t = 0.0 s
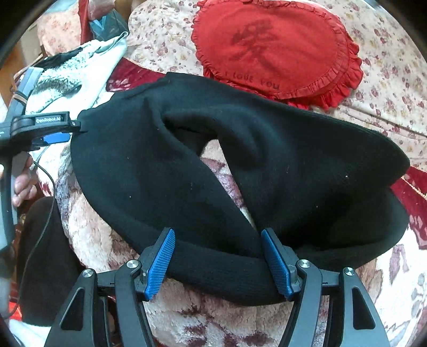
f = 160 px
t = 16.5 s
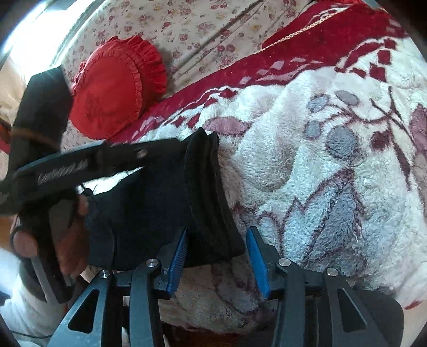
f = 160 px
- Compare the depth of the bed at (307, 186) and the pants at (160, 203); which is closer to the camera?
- Between the bed at (307, 186) and the pants at (160, 203), the one more in the foreground is the bed.
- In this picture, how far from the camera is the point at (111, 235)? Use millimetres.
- The distance between the lens and the point at (111, 235) is 165 mm.
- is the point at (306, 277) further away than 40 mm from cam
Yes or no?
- Yes.
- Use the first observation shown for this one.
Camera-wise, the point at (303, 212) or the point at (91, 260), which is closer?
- In the comparison between the point at (303, 212) and the point at (91, 260), the closer to the camera is the point at (303, 212).
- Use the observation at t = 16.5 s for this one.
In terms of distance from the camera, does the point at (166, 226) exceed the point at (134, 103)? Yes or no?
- No.
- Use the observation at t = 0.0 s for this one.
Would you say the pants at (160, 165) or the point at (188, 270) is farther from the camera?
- Comparing the point at (188, 270) and the pants at (160, 165), the more distant object is the pants at (160, 165).
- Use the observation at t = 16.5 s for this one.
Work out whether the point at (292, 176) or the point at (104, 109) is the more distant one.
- Between the point at (292, 176) and the point at (104, 109), the more distant from the lens is the point at (104, 109).
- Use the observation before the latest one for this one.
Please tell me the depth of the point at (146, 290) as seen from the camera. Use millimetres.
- The camera is separated from the point at (146, 290) by 61 mm.
